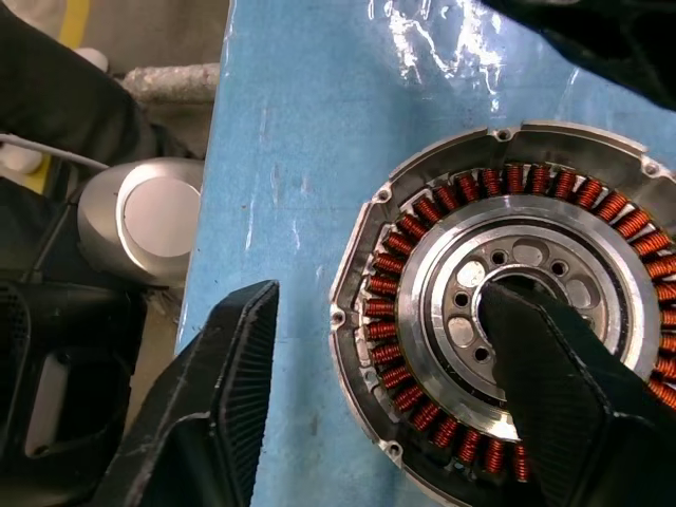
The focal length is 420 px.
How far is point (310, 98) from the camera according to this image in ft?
0.542

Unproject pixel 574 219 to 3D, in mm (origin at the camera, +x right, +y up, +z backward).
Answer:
(64, 11, -109)

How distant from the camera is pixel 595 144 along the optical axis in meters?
0.108

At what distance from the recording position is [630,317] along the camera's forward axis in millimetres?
103

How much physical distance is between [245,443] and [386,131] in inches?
4.77

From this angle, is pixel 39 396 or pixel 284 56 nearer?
pixel 284 56

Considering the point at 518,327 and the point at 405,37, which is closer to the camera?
the point at 518,327

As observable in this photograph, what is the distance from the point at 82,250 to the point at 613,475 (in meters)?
0.309

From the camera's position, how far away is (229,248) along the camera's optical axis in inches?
6.21

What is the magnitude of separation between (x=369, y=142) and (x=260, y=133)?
44 millimetres

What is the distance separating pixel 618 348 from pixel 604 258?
0.022m

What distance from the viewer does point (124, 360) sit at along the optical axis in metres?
0.286

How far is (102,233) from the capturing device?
0.894 feet

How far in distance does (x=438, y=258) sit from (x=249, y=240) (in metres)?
0.076

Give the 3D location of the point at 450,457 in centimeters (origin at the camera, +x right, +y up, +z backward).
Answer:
(2.9, -5.0, -10.5)

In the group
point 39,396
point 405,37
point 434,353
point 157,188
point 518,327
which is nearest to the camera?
point 518,327

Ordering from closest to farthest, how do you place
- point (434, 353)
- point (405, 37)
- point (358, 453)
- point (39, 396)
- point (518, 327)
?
point (518, 327) < point (434, 353) < point (358, 453) < point (405, 37) < point (39, 396)

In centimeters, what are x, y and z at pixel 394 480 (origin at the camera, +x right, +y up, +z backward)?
(1.9, -6.8, -12.9)

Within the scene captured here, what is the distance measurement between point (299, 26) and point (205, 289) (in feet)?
0.379

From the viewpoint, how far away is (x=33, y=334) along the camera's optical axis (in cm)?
22.5

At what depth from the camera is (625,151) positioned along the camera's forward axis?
0.344ft

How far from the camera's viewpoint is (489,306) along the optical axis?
4.03 inches
